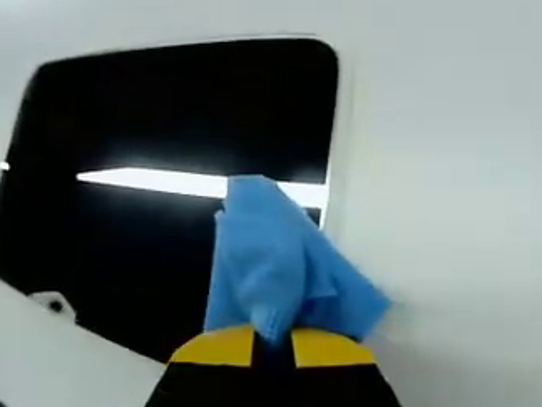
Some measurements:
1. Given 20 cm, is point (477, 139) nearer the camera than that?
yep
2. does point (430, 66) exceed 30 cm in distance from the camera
nope
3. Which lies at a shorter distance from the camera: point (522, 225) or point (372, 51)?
Between point (372, 51) and point (522, 225), the nearer to the camera turns out to be point (522, 225).
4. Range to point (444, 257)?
From the lens, point (444, 257) is about 12.5 cm away.
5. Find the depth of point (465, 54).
From where the picture was taken, point (465, 54) is about 13.3 cm away.
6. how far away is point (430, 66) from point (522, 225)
Measured in 3D, the distance from point (522, 225) to point (430, 66) is 7.9 cm.
